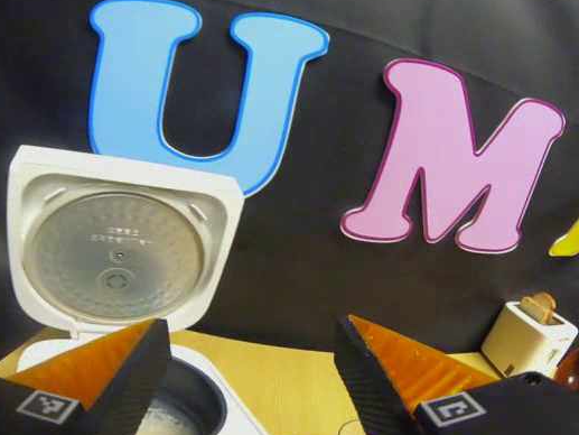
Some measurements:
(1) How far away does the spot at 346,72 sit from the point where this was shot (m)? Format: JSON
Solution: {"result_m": 0.447}
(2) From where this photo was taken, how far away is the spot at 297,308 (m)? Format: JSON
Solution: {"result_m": 0.633}
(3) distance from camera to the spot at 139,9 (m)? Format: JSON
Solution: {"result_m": 0.380}
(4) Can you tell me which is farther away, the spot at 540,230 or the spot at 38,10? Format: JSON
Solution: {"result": "spot at 540,230"}
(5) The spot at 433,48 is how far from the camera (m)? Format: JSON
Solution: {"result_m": 0.437}
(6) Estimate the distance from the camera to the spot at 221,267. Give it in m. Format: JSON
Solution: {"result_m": 0.416}
